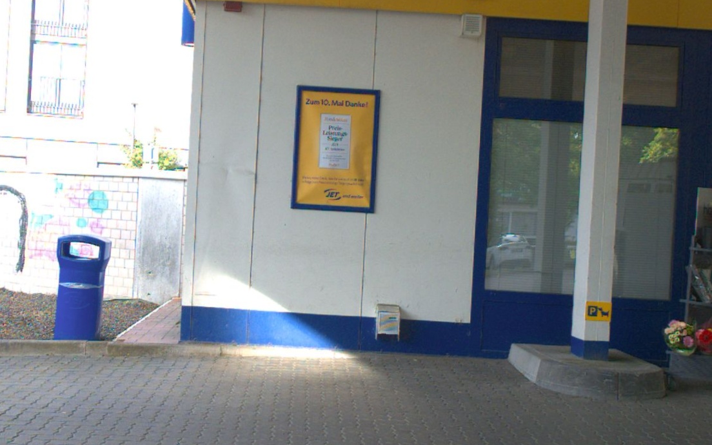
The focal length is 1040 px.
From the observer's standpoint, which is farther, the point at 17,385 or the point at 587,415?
the point at 17,385

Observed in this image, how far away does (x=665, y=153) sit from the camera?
9545 millimetres

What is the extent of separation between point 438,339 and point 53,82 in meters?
32.6

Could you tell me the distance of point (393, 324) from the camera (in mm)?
9157

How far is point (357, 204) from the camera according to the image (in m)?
9.25

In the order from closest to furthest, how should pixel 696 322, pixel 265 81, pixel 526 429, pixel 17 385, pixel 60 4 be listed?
pixel 526 429
pixel 17 385
pixel 696 322
pixel 265 81
pixel 60 4

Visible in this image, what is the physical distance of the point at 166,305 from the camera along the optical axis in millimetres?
13622

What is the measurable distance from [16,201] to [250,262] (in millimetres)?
7427

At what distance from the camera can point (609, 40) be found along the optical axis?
8.47 metres

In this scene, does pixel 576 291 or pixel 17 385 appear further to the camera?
pixel 576 291

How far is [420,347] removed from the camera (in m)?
9.31

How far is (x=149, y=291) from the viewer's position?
14.0m

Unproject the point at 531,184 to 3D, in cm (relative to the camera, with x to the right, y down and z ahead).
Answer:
(157, -33, 942)

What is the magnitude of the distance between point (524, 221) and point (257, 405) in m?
3.38

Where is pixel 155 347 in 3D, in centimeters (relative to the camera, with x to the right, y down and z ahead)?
(-176, 105, 904)

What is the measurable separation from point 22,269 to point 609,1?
32.8 ft

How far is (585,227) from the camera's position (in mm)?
8779

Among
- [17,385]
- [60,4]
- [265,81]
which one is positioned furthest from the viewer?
[60,4]

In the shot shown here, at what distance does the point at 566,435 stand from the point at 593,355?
181cm

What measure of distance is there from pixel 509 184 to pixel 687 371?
217 cm

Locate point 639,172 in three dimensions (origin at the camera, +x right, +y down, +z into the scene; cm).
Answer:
(254, -43, 952)

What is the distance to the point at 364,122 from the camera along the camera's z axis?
9.26 meters
